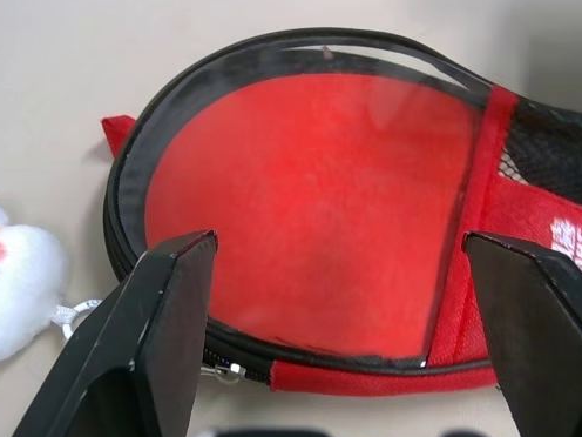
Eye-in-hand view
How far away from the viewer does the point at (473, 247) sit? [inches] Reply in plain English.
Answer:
Roughly 4.0 inches from the viewpoint.
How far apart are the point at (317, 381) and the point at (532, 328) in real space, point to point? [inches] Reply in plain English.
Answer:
Straight line: 3.5 inches.
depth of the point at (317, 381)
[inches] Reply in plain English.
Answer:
About 5.9 inches.
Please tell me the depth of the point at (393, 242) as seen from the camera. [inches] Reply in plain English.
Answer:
7.1 inches from the camera.
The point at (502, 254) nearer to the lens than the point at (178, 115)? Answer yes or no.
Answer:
yes
